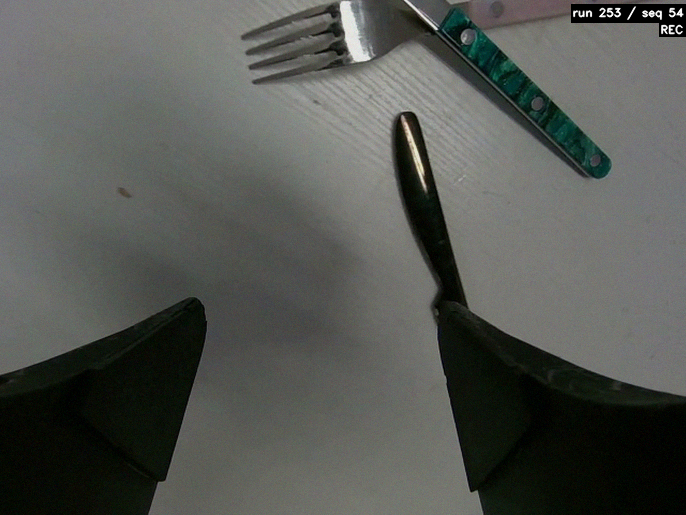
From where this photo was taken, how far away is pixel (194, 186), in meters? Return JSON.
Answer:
{"value_m": 0.203}
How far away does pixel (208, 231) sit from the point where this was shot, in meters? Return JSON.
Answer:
{"value_m": 0.210}
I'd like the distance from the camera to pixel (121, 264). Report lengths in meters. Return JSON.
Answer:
{"value_m": 0.211}
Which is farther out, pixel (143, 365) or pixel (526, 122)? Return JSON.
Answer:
{"value": "pixel (526, 122)"}
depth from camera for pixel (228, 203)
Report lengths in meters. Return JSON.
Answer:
{"value_m": 0.207}
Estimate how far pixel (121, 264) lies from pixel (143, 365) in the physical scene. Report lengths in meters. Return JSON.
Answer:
{"value_m": 0.127}
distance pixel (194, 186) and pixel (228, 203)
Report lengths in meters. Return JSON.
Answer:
{"value_m": 0.018}
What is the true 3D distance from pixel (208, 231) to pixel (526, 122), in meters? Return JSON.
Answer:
{"value_m": 0.168}
